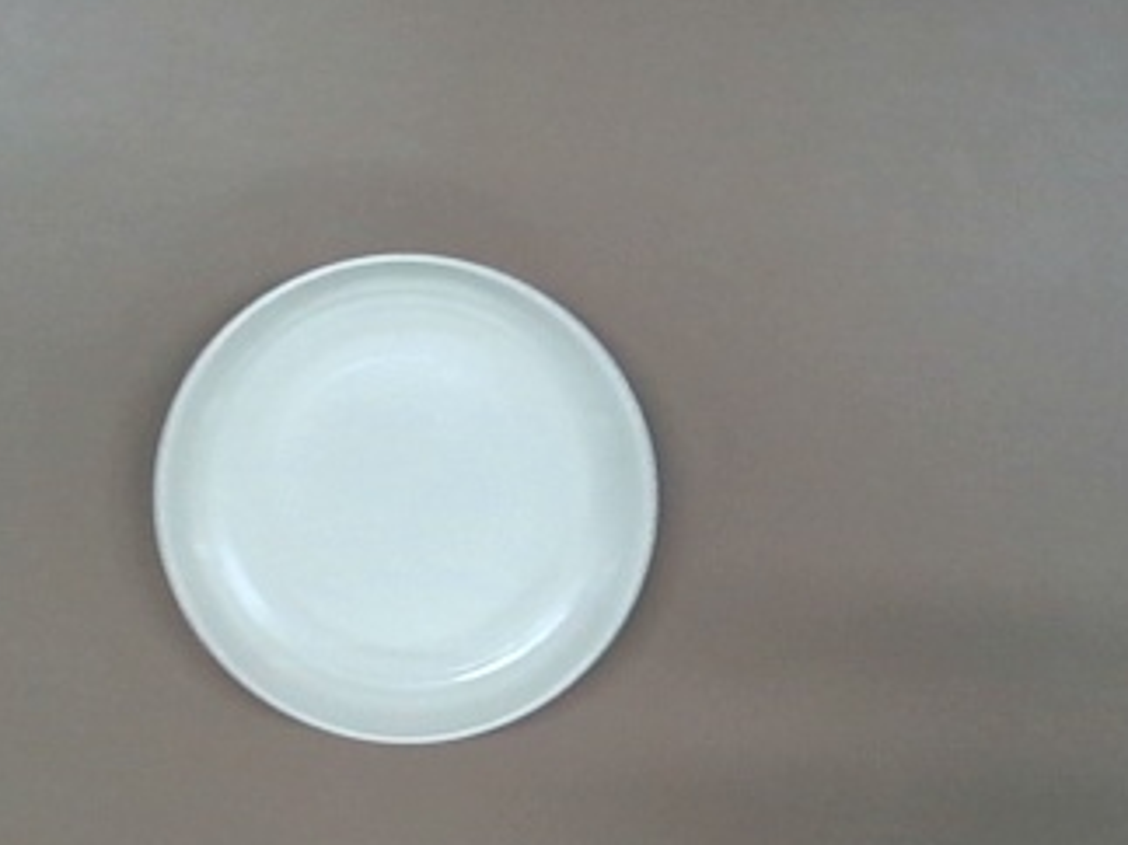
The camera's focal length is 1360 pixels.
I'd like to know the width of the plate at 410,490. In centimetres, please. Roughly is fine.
About 20 cm
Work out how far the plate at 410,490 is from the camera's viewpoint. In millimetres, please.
About 557 mm
